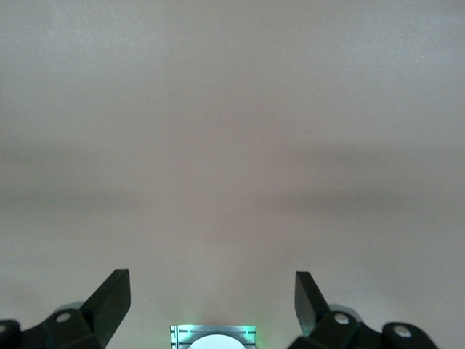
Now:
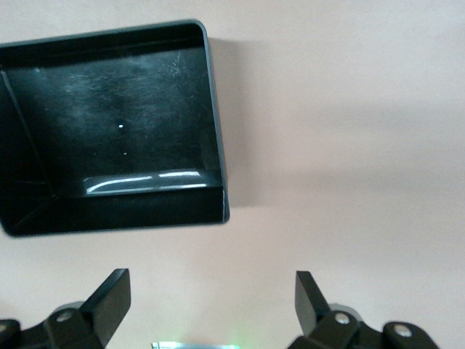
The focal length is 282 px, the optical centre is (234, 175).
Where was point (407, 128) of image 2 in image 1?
[403, 107]
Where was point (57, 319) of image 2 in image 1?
on the gripper
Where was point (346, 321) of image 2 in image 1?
on the gripper
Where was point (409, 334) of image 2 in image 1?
on the gripper
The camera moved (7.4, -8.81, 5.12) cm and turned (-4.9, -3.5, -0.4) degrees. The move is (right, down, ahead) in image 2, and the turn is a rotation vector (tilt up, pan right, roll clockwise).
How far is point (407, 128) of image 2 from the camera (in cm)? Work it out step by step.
Match in image 1: (403, 107)
Lens distortion: small
Without the rotation = (403, 107) rotated by (4.9, 3.5, 0.4) degrees = (433, 79)
Disparity in y = 79 − 128 = -49 px
Pixels from centre = 79 − 175 = -96 px
Depth = (focal length × move down − pixels from centre × move ahead) / disparity = (282 × (-8.81) − (-96) × 5.12) / (-49) = (-2484.42 − (-491.52)) / (-49) = -1992.9 / (-49) = 40.7 cm
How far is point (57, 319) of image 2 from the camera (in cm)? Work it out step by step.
Match in image 1: it moves with the camera, so can't triangulate
Depth by eye ≈ 10.3 cm
